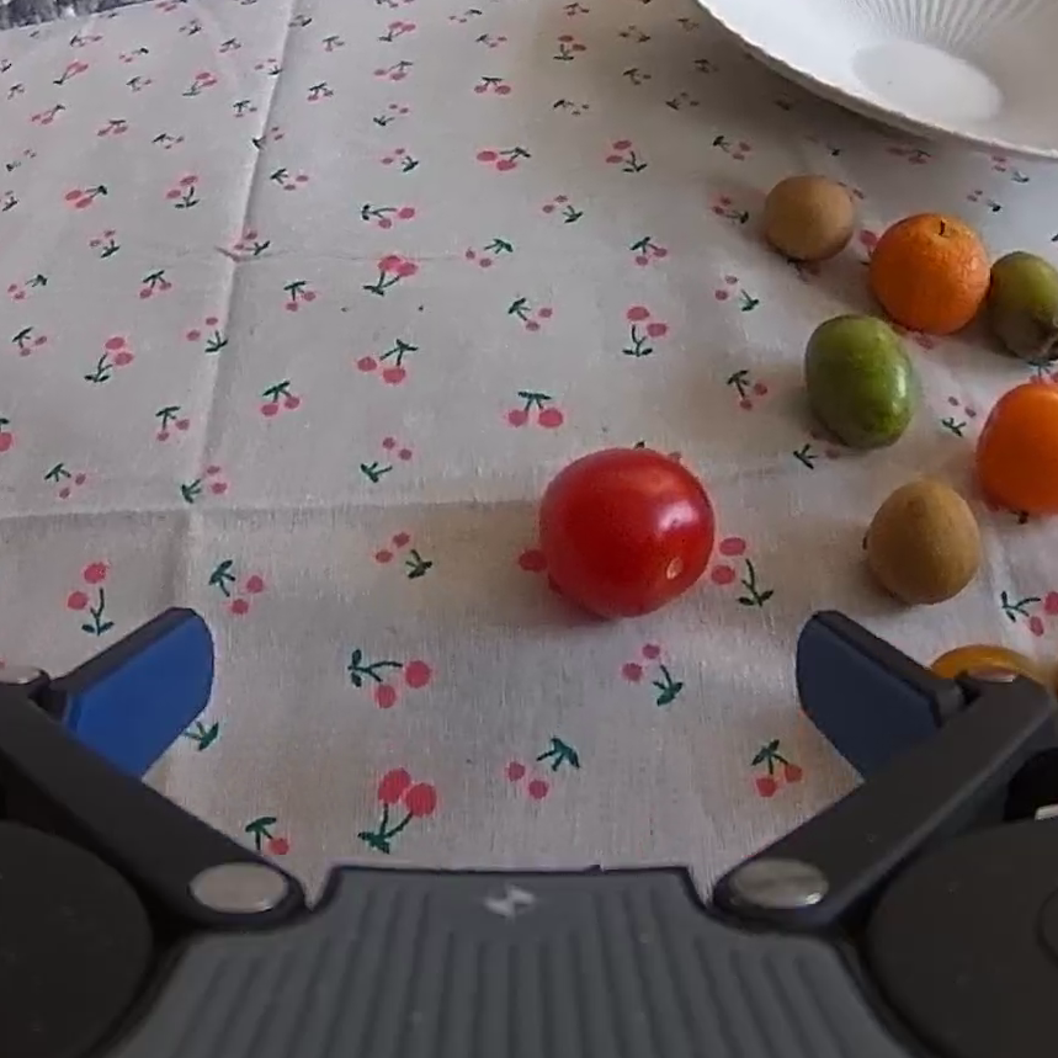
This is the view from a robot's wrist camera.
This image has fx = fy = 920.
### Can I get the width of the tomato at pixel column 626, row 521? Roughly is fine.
about 4 cm

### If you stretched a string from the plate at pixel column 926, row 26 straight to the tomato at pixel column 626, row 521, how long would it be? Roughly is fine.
about 31 cm

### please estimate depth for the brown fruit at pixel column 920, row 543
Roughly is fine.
about 19 cm

